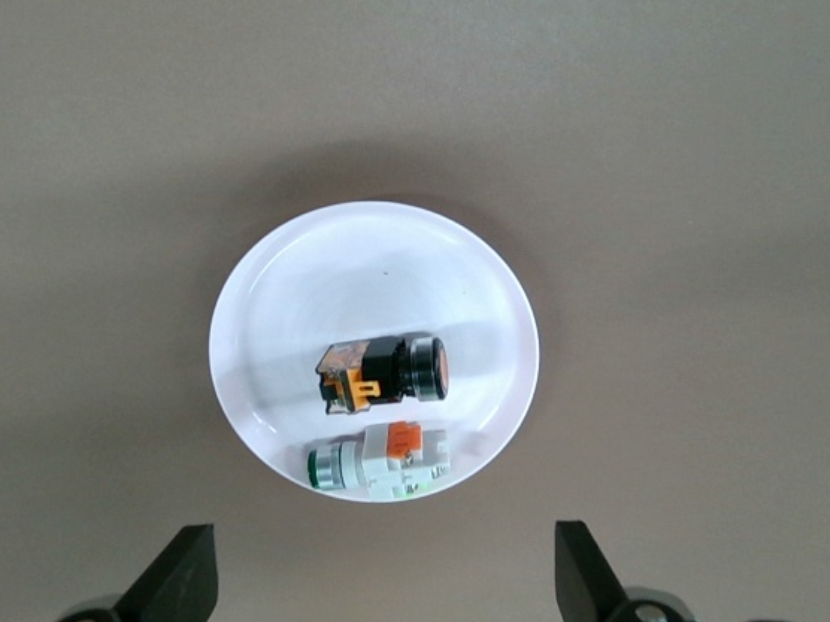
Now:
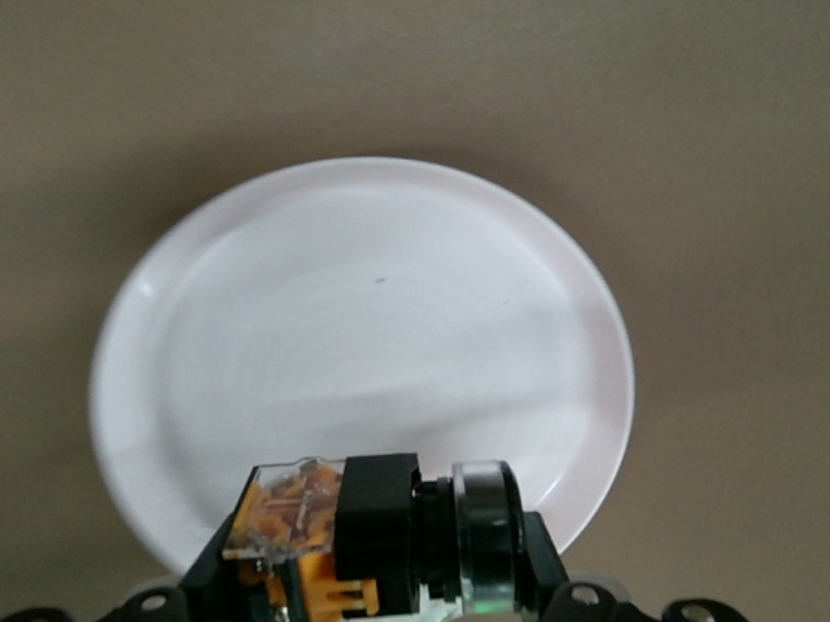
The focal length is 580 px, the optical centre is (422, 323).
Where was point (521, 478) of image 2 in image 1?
[470, 406]
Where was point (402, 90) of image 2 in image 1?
[405, 162]
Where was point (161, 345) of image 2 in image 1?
[253, 303]
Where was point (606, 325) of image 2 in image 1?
[522, 310]
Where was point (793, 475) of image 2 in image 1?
[657, 422]
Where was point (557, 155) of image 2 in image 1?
[498, 204]
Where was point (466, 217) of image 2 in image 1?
[439, 238]
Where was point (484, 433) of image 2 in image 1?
[447, 374]
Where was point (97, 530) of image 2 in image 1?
[200, 418]
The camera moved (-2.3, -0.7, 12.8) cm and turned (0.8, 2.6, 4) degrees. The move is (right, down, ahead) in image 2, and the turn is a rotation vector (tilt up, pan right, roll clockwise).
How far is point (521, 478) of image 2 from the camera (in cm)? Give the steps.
Match in image 1: (470, 406)
Lens distortion: small
Without the rotation = (470, 406) rotated by (-0.8, -2.6, -4) degrees = (450, 411)
Shift in x = 450 - 521 = -71 px
Pixels from centre = 450 - 422 = 28 px
Depth = (focal length * move right - pixels from centre * move ahead) / shift = (580 * (-2.3) - 28 * 12.8) / (-71) = (-1334 - 358.4) / (-71) = -1692.4 / (-71) = 23.8 cm
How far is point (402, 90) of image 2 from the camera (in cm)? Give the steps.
Match in image 1: (405, 162)
Lens distortion: small
Without the rotation = (405, 162) rotated by (-0.8, -2.6, -4) degrees = (368, 173)
Shift in y = 173 - 90 = 83 px
Pixels from centre = 173 - 323 = -150 px
Depth = (focal length * move down - pixels from centre * move ahead) / shift = (580 * (-0.7) - (-150) * 12.8) / 83 = (-406 - (-1920)) / 83 = 1514 / 83 = 18.2 cm
